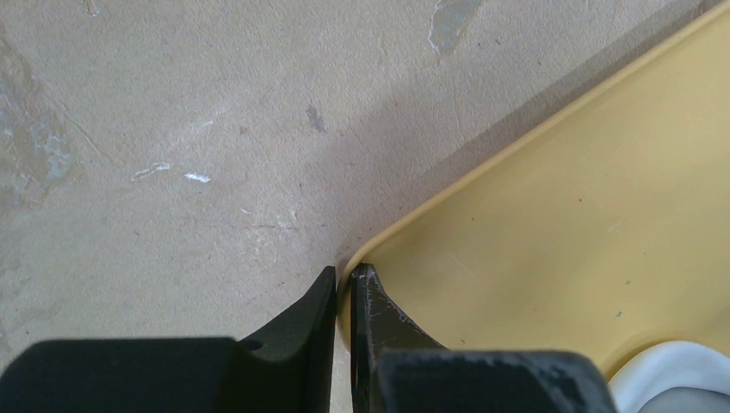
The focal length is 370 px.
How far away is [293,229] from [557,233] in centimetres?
10.7

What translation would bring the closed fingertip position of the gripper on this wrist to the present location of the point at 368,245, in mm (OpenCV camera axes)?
(7, -10, 3)

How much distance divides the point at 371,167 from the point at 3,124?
144 mm

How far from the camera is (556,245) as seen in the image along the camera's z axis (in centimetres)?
15.0

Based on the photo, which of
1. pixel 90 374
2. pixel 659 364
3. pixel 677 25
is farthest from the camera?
pixel 659 364

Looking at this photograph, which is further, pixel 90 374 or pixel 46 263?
pixel 46 263

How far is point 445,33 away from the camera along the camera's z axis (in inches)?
5.37

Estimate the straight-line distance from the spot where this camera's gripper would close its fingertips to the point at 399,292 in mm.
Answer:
23

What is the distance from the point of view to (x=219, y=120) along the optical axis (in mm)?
143

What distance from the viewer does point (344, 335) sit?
157 millimetres

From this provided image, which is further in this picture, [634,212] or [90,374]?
[634,212]

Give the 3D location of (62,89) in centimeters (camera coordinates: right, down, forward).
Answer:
(-11.8, -4.6, 14.0)

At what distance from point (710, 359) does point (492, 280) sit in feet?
0.33

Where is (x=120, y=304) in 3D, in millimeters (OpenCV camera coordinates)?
(-108, 41, 158)

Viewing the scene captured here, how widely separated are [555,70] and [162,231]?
0.552 ft

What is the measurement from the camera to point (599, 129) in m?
0.14

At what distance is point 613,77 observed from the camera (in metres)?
0.14

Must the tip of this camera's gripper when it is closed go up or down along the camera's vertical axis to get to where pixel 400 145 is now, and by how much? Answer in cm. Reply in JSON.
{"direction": "up", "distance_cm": 4.9}

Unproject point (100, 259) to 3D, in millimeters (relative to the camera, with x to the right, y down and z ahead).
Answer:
(-114, 21, 154)

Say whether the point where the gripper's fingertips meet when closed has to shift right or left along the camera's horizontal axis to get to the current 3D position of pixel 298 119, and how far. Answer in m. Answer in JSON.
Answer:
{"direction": "left", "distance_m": 0.020}

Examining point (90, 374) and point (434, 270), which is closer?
point (90, 374)

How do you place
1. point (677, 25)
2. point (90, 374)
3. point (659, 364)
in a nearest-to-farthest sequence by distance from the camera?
point (90, 374) < point (677, 25) < point (659, 364)

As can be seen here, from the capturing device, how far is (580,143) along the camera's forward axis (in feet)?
0.47

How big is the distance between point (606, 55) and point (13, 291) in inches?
10.22

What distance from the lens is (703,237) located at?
150 mm

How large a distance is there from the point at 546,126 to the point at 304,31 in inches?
3.88

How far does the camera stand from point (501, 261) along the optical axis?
15.2 centimetres
